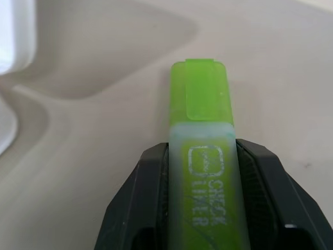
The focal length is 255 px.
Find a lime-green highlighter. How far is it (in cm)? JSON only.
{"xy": [202, 142], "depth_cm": 8.5}
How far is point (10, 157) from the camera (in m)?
0.100
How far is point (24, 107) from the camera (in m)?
0.109
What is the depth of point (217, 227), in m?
0.071
